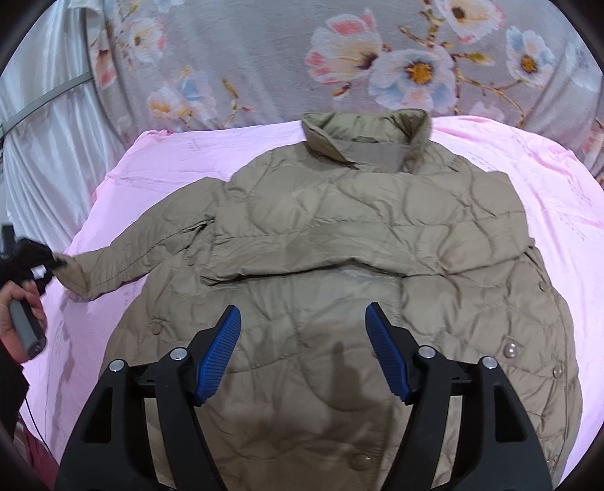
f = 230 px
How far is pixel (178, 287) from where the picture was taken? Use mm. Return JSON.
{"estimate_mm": 230}
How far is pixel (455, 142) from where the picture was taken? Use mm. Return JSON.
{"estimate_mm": 393}
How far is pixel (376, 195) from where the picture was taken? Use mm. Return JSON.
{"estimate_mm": 271}
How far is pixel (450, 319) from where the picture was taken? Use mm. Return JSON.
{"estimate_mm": 157}
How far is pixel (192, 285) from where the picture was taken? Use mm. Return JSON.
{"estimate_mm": 230}
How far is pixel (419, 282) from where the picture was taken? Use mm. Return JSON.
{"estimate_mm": 187}
